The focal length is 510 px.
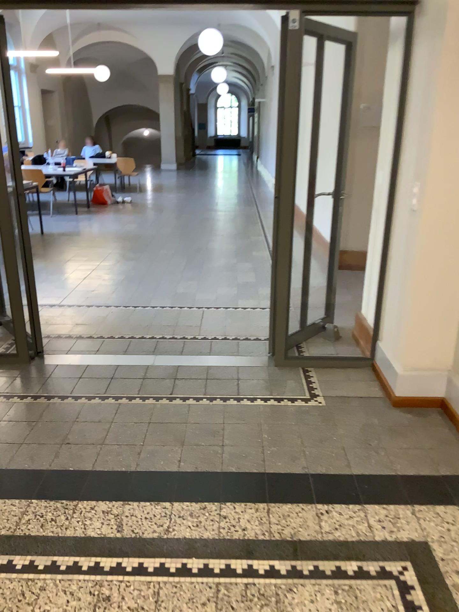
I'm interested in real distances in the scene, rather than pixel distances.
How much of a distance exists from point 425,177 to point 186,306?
96.4 inches

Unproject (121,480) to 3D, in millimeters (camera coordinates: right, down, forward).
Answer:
(-476, 808, 2266)

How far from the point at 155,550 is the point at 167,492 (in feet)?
1.02

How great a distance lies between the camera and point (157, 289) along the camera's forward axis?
4824mm

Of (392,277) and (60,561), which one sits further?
(392,277)

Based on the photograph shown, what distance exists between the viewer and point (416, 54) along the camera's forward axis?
2586 mm

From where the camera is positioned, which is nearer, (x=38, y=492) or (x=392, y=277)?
(x=38, y=492)

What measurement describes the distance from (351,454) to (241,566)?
867 millimetres

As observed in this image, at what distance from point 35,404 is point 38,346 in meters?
0.62

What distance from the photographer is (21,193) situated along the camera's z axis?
319 cm

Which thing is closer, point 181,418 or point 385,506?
point 385,506

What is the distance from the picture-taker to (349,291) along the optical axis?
16.4 feet

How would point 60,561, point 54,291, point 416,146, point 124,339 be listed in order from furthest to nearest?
1. point 54,291
2. point 124,339
3. point 416,146
4. point 60,561

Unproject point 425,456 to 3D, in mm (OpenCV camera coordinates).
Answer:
(955, 763, 2463)

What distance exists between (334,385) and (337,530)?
4.00 feet

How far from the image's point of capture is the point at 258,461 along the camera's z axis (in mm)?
2418

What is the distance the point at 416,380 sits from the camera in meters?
2.88

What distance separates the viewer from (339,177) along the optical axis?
3562mm

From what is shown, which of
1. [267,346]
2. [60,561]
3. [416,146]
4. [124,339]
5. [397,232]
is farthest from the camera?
[124,339]

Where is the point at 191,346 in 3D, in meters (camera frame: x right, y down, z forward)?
(-0.27, 0.34, 3.67)

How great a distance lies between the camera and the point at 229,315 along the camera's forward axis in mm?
4281

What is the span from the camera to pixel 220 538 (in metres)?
1.97

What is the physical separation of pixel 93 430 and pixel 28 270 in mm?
1245
